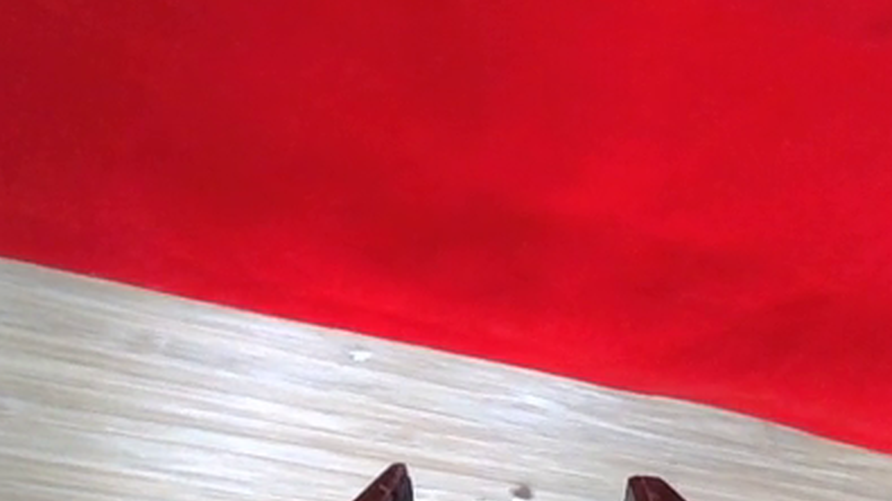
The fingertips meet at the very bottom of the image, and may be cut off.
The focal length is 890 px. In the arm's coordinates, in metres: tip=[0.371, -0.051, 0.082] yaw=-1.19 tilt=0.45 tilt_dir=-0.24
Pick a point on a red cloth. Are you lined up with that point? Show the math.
Red cloth: pixel (850, 136)
Spot straight below the gripper: (447, 321)
Error right in the picture: about 0.096 m
Error up in the picture: about 0.037 m
Picture right, in the arm's axes = (cos(yaw), sin(yaw)) = (cos(-1.19), sin(-1.19)) = (0.372, -0.928)
Picture up, in the arm's axes = (-sin(yaw), cos(yaw)) = (0.928, 0.372)
Move = error right * picture right + error up * picture up = 0.096 * (0.372, -0.928) + 0.037 * (0.928, 0.372) = (0.070, -0.075) m
New position = tip + move = (0.371, -0.051) + (0.070, -0.075) = (0.441, -0.126) m
Distance to move = sqrt(0.070^2 + (-0.075)^2) = 0.103 m
Lined up (within 0.02 m)? 0.103 >= 0.02, so no
